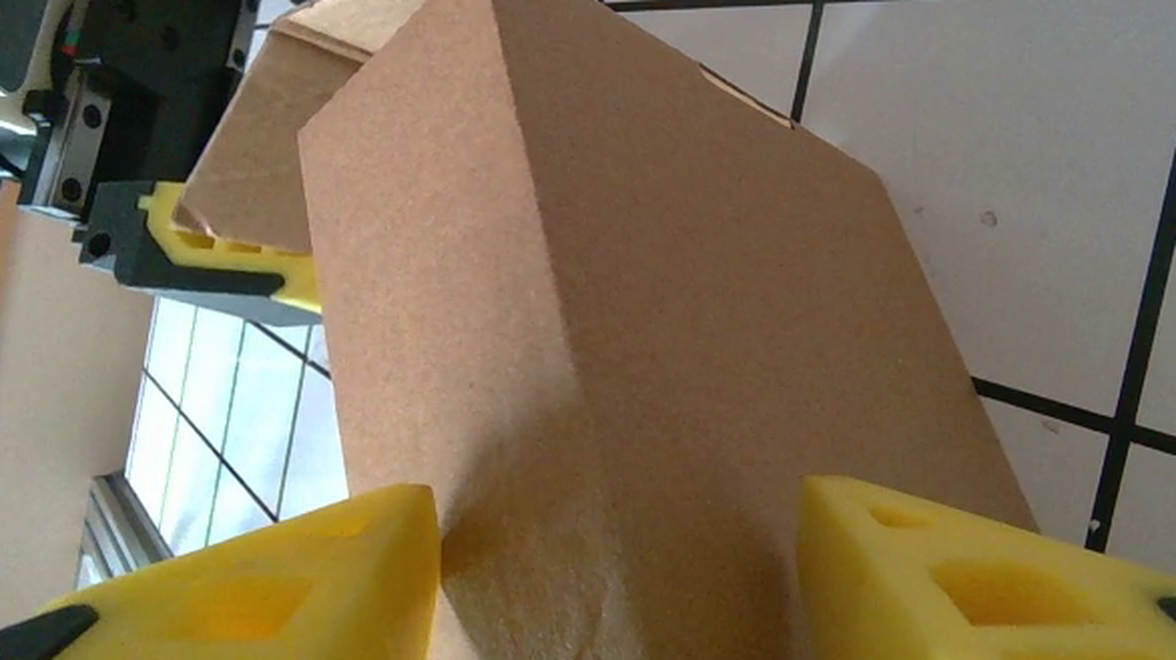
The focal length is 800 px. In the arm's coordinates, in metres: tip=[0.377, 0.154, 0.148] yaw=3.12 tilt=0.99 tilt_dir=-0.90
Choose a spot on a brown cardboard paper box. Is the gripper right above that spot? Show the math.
Brown cardboard paper box: at (627, 303)
Where the gripper would land: (614, 523)
Error right in the image ≈ 0.004 m
Error up in the image ≈ 0.025 m
Image right, in the arm's axes = (cos(yaw), sin(yaw)) = (cos(3.12), sin(3.12)) = (-1.000, 0.022)
Image up, in the arm's axes = (-sin(yaw), cos(yaw)) = (-0.022, -1.000)
Move = error right * image right + error up * image up = 0.004 * (-1.000, 0.022) + 0.025 * (-0.022, -1.000) = (-0.005, -0.025) m
New position = tip + move = (0.377, 0.154) + (-0.005, -0.025) = (0.372, 0.129) m
Distance to move = sqrt((-0.005)^2 + (-0.025)^2) = 0.025 m
Lined up (within 0.02 m)? 0.025 >= 0.02, so no
